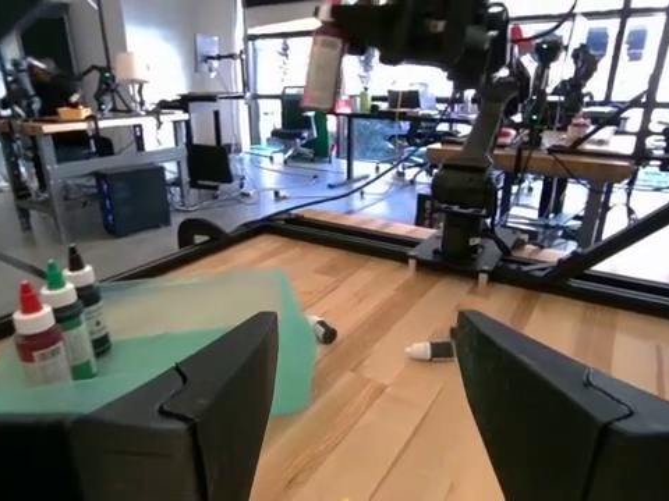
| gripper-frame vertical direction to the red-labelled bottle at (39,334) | Down |
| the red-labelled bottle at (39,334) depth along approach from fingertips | 0.22 m |
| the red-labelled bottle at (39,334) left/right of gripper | Left |
